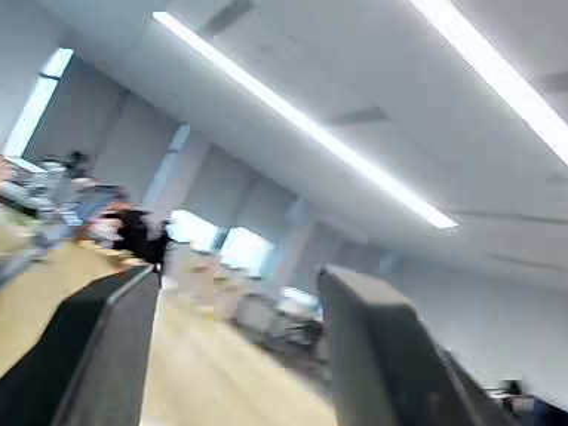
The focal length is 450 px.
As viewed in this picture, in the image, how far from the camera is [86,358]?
0.194 ft

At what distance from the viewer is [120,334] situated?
72 mm

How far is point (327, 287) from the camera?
9.0 cm

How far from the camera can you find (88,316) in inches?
2.62

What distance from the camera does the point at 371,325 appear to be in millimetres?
71

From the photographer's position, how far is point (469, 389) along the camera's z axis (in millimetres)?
64
